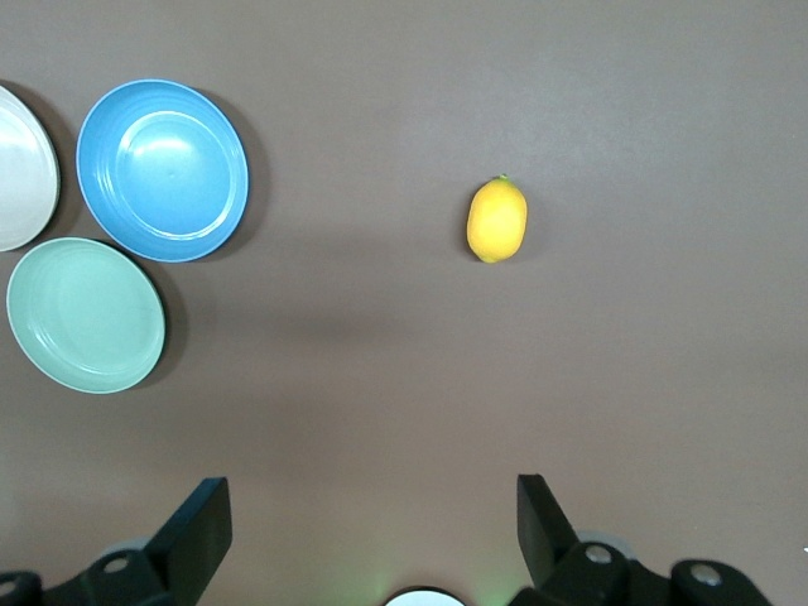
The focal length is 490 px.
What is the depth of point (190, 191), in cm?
56.8
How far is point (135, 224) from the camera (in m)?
0.579
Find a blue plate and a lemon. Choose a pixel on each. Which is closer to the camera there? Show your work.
Blue plate: at (160, 160), depth ≈ 56.3 cm
Lemon: at (498, 213), depth ≈ 49.9 cm
Comparison: 49.9 < 56.3
Closer: lemon
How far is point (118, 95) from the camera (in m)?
0.538
